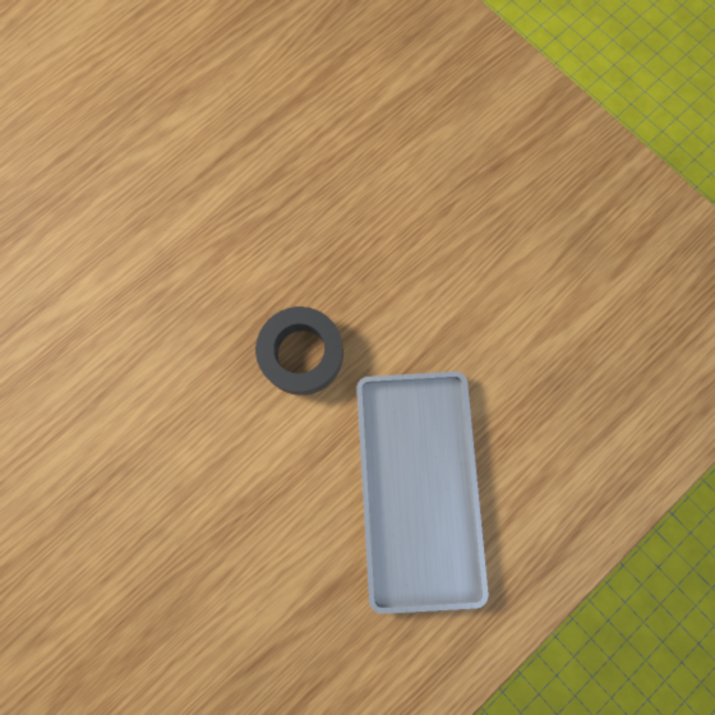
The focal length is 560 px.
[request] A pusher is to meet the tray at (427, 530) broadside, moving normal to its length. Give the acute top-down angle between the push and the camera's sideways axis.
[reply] about 0°
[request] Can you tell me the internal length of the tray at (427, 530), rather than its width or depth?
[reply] about 0.135 meters
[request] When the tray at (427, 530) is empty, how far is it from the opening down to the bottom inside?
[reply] about 0.008 meters
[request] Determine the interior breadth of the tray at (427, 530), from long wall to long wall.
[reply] about 0.064 meters
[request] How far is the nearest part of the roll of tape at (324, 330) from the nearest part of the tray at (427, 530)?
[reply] about 0.015 meters
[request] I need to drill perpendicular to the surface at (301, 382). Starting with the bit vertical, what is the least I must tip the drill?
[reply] about 0°
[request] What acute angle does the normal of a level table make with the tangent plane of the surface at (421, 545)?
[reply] about 90°
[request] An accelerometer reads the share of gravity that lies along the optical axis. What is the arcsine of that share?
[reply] about 79°
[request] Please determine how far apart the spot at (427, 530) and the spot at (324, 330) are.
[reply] about 0.139 meters
